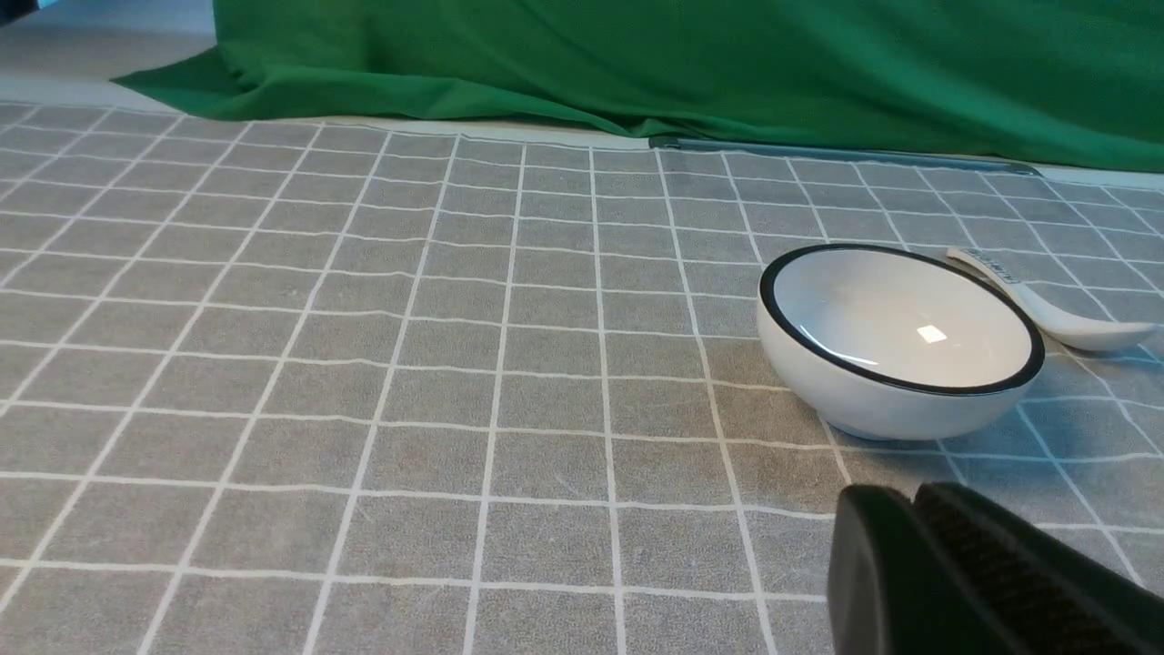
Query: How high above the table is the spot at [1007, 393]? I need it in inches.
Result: Around 1.9 inches.
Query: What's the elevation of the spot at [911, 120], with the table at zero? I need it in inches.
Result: Around 1.1 inches.
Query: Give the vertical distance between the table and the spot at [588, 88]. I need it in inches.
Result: Around 1.2 inches.
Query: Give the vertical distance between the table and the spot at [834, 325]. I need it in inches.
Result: Around 1.1 inches.
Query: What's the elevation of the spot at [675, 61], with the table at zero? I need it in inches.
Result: Around 2.2 inches.
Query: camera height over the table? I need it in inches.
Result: Around 8.9 inches.
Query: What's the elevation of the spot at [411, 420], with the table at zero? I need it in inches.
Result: Around 0.0 inches.
